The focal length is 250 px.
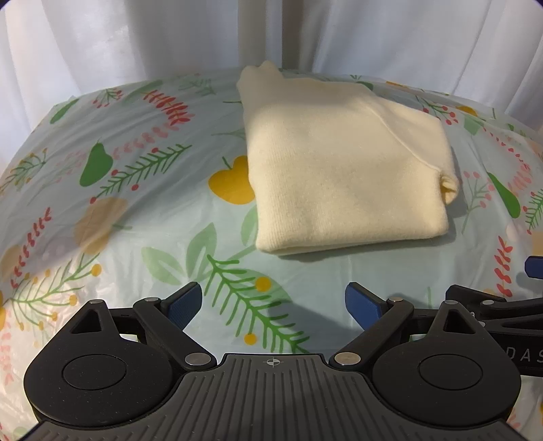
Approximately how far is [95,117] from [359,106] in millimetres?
428

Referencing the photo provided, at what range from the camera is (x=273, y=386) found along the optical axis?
5.2cm

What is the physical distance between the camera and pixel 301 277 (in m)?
0.212

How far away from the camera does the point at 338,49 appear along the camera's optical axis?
38.1 cm

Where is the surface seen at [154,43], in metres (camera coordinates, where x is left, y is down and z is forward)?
(0.215, -0.334, 0.340)

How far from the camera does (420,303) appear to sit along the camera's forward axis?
7.67 inches

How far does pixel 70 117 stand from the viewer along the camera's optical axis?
355 mm

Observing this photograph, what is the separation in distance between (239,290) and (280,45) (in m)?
0.425

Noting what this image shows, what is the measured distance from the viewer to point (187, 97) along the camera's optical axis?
348mm

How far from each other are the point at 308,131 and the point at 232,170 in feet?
0.304

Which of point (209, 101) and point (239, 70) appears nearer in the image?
point (209, 101)

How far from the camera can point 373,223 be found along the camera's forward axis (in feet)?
0.647

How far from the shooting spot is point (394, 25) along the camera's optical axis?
0.317m

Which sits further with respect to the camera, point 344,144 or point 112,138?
point 112,138

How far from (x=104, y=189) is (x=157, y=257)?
5.20 inches

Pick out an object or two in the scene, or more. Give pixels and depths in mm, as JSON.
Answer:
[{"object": "cream knitted sweater", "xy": [343, 170], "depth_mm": 211}, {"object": "floral tablecloth", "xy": [136, 204], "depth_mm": 250}]

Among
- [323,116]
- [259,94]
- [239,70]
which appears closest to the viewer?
[323,116]

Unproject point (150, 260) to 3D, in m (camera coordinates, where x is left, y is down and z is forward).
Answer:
(0.113, 0.033, 0.217)
